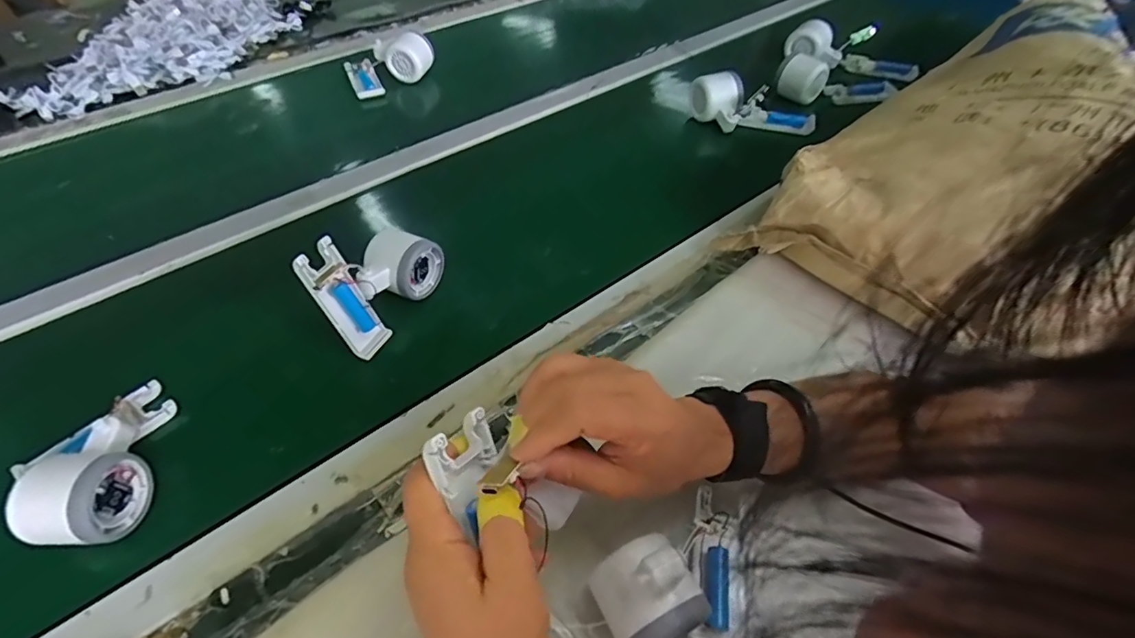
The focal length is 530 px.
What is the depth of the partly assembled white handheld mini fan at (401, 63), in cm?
79.0
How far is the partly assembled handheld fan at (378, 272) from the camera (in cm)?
47.9
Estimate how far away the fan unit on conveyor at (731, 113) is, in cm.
72.4
